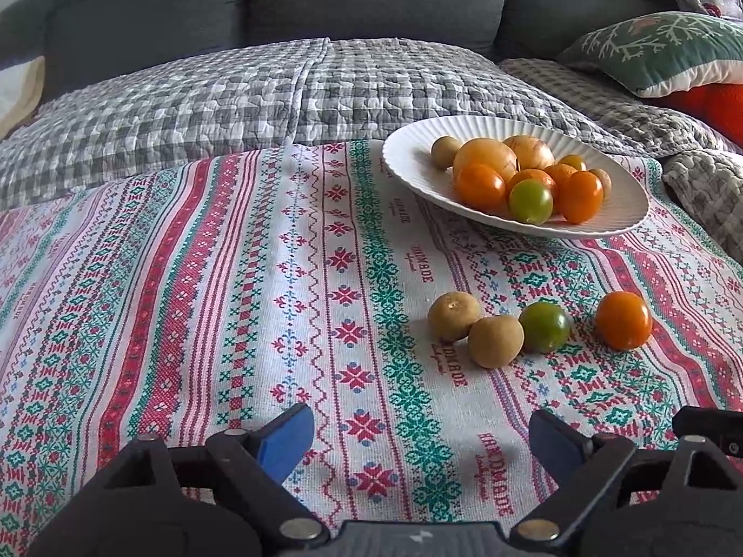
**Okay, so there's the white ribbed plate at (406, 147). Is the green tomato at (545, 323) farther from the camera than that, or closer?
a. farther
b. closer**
b

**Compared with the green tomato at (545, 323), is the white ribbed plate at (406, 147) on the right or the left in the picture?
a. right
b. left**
b

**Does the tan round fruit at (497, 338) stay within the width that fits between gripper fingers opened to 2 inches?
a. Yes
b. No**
a

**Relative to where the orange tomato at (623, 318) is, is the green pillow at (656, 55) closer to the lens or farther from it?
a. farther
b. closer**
a

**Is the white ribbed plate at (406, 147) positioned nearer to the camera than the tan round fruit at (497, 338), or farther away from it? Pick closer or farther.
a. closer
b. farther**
b

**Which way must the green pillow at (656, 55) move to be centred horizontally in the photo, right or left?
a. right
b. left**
b

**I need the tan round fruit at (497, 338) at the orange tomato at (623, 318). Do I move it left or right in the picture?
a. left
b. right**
b

